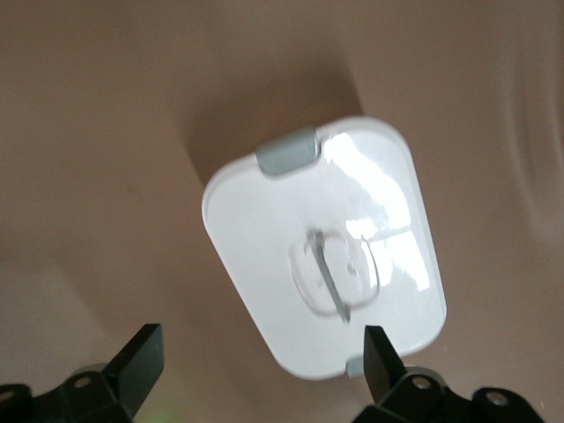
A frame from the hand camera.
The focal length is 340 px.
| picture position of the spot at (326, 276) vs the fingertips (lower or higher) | higher |
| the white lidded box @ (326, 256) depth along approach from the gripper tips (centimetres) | 23.6 |
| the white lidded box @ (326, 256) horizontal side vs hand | right |
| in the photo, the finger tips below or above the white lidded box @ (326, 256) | below |
